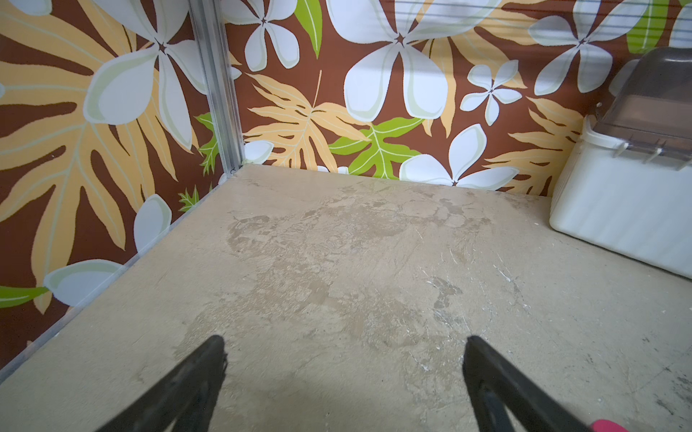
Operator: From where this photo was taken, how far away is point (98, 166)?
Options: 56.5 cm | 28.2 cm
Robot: 28.2 cm
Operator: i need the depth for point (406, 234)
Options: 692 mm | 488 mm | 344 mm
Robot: 344 mm
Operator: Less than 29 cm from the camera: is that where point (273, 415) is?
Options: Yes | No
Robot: Yes
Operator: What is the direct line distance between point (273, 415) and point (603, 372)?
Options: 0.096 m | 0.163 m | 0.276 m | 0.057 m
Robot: 0.276 m
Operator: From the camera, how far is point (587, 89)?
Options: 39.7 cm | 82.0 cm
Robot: 39.7 cm
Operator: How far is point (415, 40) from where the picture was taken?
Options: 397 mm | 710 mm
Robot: 397 mm
